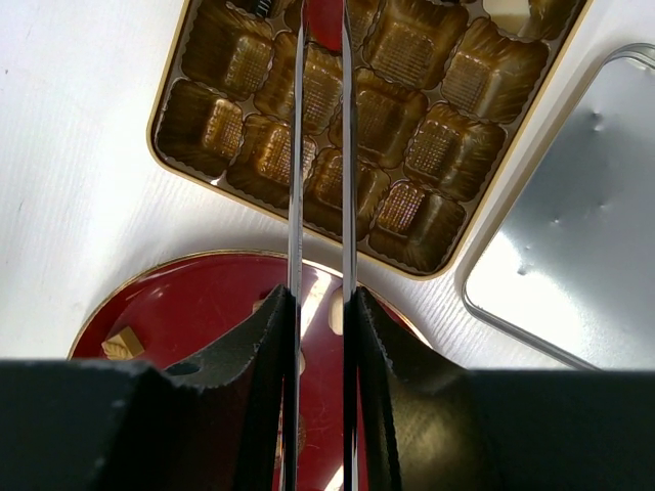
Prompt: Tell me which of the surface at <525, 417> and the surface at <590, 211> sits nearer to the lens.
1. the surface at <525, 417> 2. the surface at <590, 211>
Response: 1.

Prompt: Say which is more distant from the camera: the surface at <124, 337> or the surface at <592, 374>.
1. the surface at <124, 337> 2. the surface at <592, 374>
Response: 1.

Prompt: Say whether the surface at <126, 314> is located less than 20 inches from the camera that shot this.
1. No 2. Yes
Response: 2.

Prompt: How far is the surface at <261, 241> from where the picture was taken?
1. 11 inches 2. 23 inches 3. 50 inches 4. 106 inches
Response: 1.

